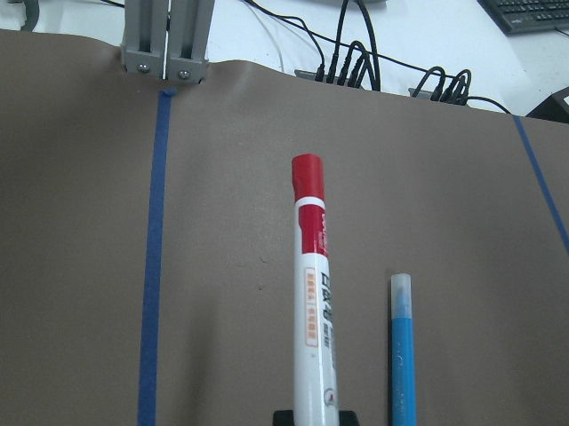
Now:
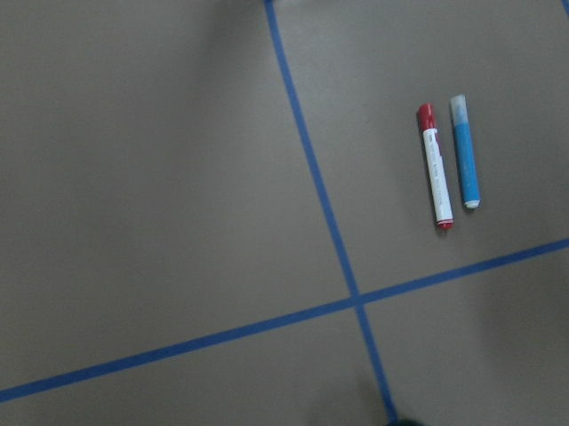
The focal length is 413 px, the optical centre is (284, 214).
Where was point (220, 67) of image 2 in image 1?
[46, 168]
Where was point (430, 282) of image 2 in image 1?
out of view
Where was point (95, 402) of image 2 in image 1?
out of view
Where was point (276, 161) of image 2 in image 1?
[81, 338]
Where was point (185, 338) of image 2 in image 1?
out of view
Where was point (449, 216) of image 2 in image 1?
out of view
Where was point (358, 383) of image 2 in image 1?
out of view
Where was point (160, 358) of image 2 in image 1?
out of view
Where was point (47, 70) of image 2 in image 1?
out of view
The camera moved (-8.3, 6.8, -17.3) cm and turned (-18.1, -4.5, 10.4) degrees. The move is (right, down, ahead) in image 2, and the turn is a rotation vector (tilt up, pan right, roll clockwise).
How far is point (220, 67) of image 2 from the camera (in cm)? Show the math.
Match in image 1: (46, 168)
Lens distortion: small
Corrected for the turn = (46, 168) rotated by (18.1, 4.5, -10.4) degrees = (56, 76)
Shift in x = 56 − 220 = -164 px
Pixels from centre = 56 − 284 = -228 px
Depth = (focal length × move right − pixels from centre × move ahead) ÷ shift = (413 × (-8.3) − (-228) × (-17.3)) ÷ (-164) = (-3427.9 − 3944.4) ÷ (-164) = -7372.3 ÷ (-164) = 45.0 cm
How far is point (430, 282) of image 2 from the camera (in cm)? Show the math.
Match in image 1: out of view, so can't triangulate
Depth by eye ≈ 43.5 cm
